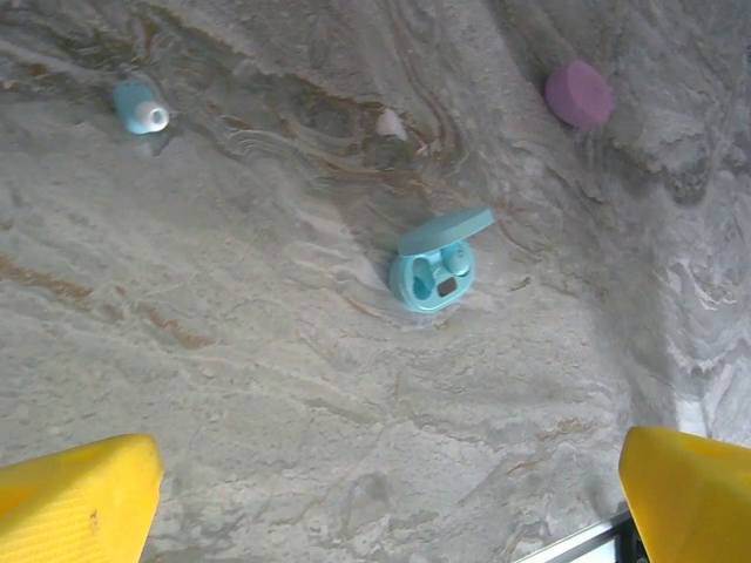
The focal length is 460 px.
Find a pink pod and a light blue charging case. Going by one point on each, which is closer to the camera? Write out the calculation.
Pink pod: pixel (577, 93), depth ≈ 34.7 cm
Light blue charging case: pixel (431, 275), depth ≈ 26.9 cm
Comparison: 26.9 < 34.7
Closer: light blue charging case
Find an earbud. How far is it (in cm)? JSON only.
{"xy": [454, 257], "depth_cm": 27.1}
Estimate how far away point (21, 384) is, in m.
0.176
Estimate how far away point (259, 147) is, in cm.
23.3
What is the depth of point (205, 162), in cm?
21.8
